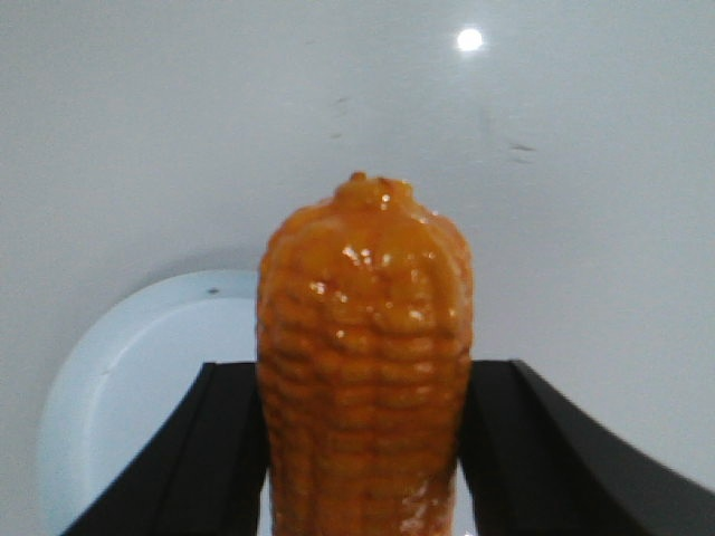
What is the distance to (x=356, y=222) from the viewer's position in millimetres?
98

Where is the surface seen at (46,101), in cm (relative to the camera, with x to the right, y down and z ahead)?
(-16.6, -8.3, 30.1)

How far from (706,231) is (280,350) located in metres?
0.234

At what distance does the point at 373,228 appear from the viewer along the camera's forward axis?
9.8 centimetres

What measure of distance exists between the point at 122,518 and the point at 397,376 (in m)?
0.046

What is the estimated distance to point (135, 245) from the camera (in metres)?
0.286

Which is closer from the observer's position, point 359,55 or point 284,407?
point 284,407

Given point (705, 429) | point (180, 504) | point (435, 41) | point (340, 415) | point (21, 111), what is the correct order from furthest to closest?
point (21, 111) > point (435, 41) > point (705, 429) > point (340, 415) > point (180, 504)

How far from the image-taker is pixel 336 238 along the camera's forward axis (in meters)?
0.096

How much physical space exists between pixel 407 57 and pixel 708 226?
0.531ft

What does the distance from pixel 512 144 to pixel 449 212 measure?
0.146ft

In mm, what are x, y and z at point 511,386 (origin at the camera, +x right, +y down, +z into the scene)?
(29, 24, 101)

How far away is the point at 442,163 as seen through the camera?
0.886 ft

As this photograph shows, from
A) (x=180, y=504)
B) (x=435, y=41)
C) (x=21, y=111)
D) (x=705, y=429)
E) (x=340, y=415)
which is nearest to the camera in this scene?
(x=180, y=504)

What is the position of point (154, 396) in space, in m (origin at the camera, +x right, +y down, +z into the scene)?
(-0.098, 0.070, 0.273)

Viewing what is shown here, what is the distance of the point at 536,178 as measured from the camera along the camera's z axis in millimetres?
264

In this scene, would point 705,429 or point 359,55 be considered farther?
point 359,55

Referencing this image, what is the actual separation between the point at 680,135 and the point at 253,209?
0.679ft

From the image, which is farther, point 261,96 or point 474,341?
point 261,96

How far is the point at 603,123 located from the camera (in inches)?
10.35

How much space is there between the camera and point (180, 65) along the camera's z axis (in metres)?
0.294

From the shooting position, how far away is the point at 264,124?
0.284 m

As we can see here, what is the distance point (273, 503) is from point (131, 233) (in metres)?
0.212
